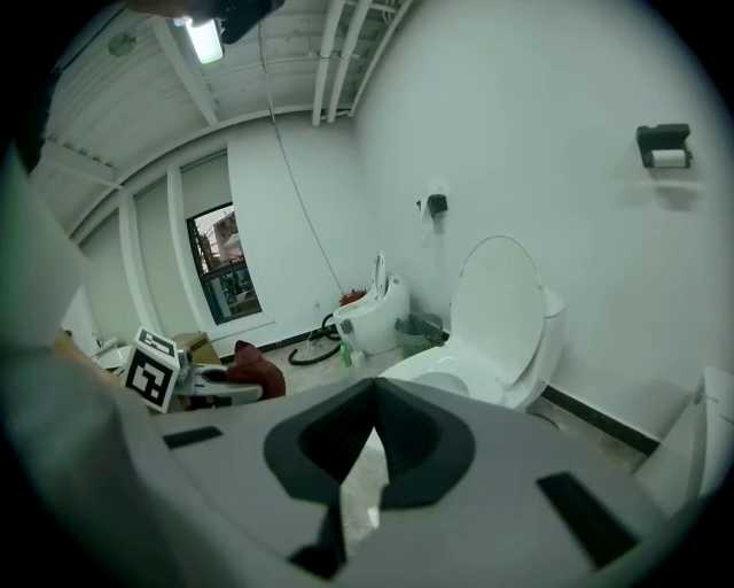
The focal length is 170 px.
<question>What is the distance between the camera and the point at (502, 316)?
Options: 1.5 feet | 2.6 feet | 4.3 feet</question>
<answer>1.5 feet</answer>
<question>What is the distance between the camera and the point at (235, 249)?
Options: 9.1 feet | 6.0 feet</question>
<answer>6.0 feet</answer>
<question>What is the distance between the camera and the point at (312, 209)?
Options: 5.9 feet | 8.9 feet</question>
<answer>5.9 feet</answer>
<question>What is the distance between the camera and the point at (228, 269)?
Options: 12.6 feet | 1.4 feet | 6.0 feet | 2.8 feet</question>
<answer>6.0 feet</answer>
